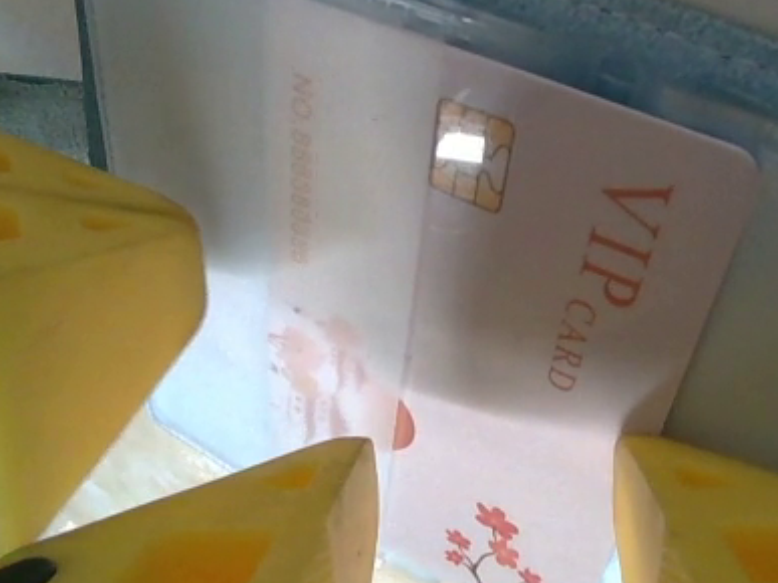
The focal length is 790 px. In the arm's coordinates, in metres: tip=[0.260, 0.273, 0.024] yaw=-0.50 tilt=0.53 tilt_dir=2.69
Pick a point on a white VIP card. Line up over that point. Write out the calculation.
White VIP card: pixel (507, 242)
Spot straight below the gripper: (529, 430)
Gap right in the picture ≈ -0.005 m
Gap up in the picture ≈ 0.027 m
Picture right, in the arm's axes = (cos(yaw), sin(yaw)) = (cos(-0.50), sin(-0.50)) = (0.878, -0.479)
Picture up, in the arm's axes = (-sin(yaw), cos(yaw)) = (0.479, 0.878)
Move = gap right × picture right + gap up × picture up = -0.005 × (0.878, -0.479) + 0.027 × (0.479, 0.878) = (0.009, 0.026) m
Goal = tip + move = (0.260, 0.273) + (0.009, 0.026) = (0.269, 0.299) m
Length of the move = √(0.009² + 0.026²) = 0.028 m
Already lined up (within 0.02 m)? 0.028 ≥ 0.02, so no
